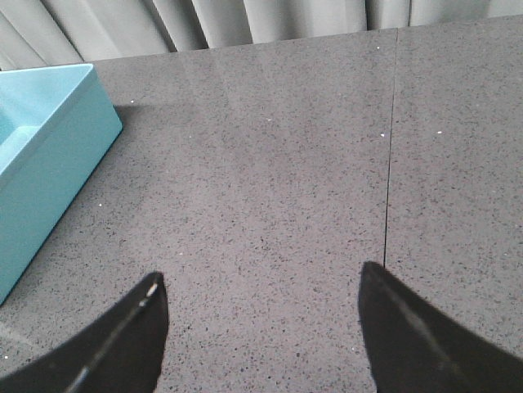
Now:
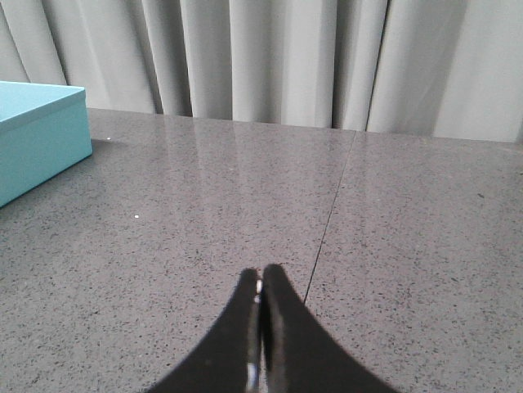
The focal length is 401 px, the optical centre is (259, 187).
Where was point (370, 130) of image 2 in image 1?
[415, 24]
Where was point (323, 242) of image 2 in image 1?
[388, 205]
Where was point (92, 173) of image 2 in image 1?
[131, 154]
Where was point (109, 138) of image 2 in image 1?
[132, 101]
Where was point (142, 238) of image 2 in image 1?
[204, 231]
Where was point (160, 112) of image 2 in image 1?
[173, 50]
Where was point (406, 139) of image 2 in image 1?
[460, 29]
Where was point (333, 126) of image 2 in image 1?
[369, 28]
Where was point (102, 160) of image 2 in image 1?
[135, 133]
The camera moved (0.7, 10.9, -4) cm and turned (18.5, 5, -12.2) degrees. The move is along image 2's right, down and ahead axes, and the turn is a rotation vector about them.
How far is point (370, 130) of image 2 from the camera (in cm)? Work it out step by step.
Same point in image 1: (415, 24)
Lens distortion: small
With the camera's turn undone = (415, 24) rotated by (-18.5, -5, 12.2) degrees = (383, 192)
Parallax in y = 192 - 130 = 62 px
Pixels from centre = 192 - 187 = 5 px
Depth = (focal length * move down - pixels from centre * move ahead) / parallax = (401 * 10.9 - 5 * (-4)) / 62 = (4370.9 - (-20)) / 62 = 4390.9 / 62 = 70.8 cm
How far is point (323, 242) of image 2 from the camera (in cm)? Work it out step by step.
Same point in image 1: (388, 205)
Lens distortion: small
With the camera's turn undone = (388, 205) rotated by (-18.5, -5, 12.2) degrees = (338, 364)
Parallax in y = 364 - 242 = 122 px
Pixels from centre = 364 - 187 = 177 px
Depth = (focal length * move down - pixels from centre * move ahead) / parallax = (401 * 10.9 - 177 * (-4)) / 122 = (4370.9 - (-708)) / 122 = 5078.9 / 122 = 41.6 cm
